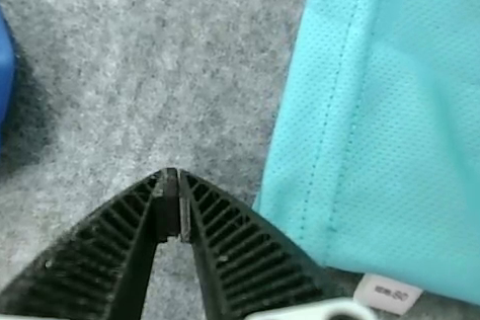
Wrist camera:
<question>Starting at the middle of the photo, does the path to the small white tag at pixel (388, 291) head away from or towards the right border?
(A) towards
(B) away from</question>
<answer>A</answer>
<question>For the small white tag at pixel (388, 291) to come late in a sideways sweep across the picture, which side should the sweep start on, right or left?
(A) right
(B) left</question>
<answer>B</answer>
